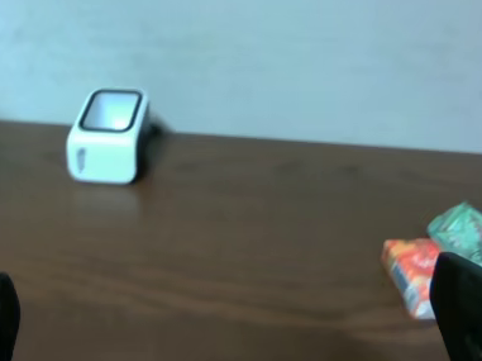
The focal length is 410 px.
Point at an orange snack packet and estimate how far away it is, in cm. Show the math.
Position in the image: (409, 255)
Endpoints: (411, 241), (411, 316)
Apparent size = 316 - 241 = 75 px
Real size ≈ 7.0 cm
Depth = focal length × real size / apparent size = 410 × 7.0 / 75 = 38.3 cm
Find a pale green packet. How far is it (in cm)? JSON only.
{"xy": [464, 233], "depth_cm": 37.1}
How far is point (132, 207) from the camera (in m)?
0.481
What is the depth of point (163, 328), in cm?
33.4
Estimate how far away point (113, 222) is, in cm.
45.4
